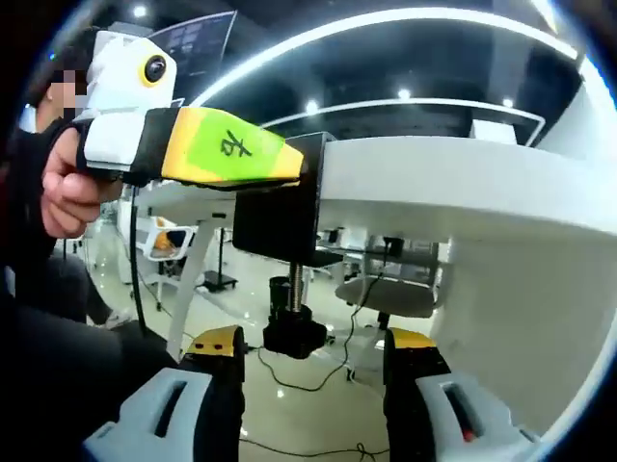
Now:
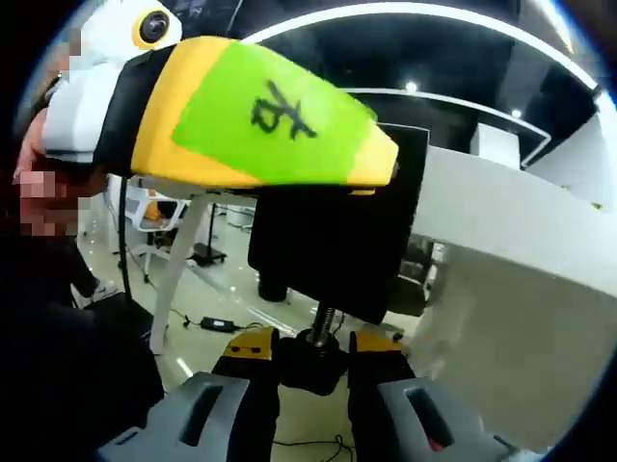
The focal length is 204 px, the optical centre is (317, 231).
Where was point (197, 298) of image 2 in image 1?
[209, 322]
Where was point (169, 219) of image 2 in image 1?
[178, 248]
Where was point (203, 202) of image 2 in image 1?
[211, 228]
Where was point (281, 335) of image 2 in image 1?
hidden
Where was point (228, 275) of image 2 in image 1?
[240, 300]
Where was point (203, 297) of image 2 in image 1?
[218, 322]
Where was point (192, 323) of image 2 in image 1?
hidden
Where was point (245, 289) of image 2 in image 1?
[258, 312]
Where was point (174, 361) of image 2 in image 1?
hidden
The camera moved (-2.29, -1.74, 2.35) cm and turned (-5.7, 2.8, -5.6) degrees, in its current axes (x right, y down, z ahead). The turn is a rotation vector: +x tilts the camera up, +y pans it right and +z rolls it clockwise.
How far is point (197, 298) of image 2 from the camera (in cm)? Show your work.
In image 1: (209, 322)
Lens distortion: too large to triangulate
Estimated depth ≈ 112.6 cm
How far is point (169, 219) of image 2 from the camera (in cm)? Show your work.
In image 1: (178, 248)
Lens distortion: too large to triangulate
Estimated depth ≈ 116.3 cm
